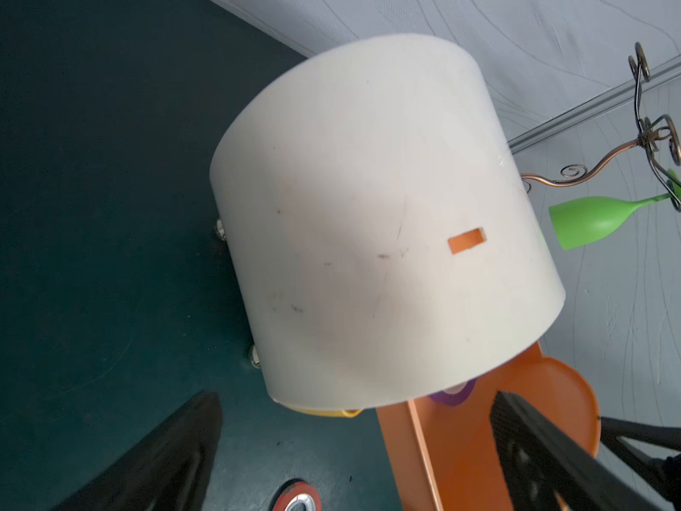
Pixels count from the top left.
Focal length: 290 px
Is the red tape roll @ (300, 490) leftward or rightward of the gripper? left
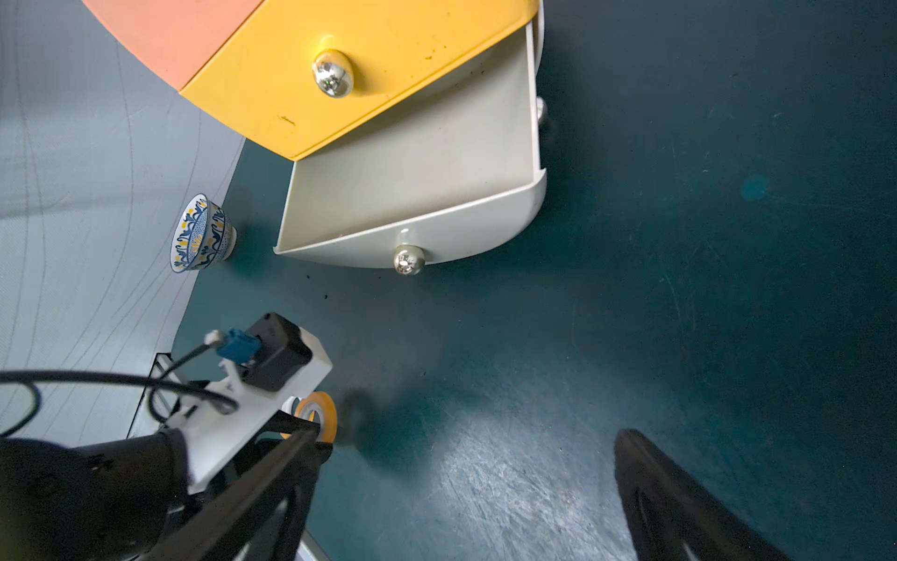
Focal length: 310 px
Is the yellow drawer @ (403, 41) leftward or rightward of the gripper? left
